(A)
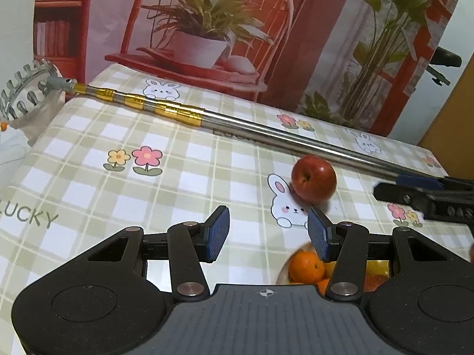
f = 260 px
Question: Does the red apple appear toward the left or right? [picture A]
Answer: right

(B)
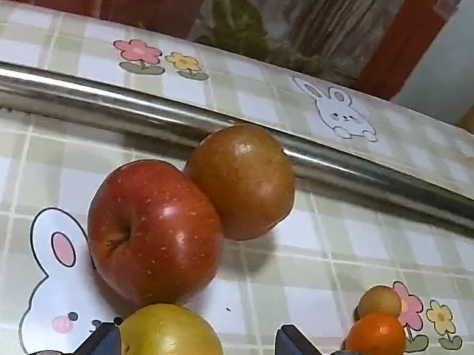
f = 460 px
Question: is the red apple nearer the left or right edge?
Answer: left

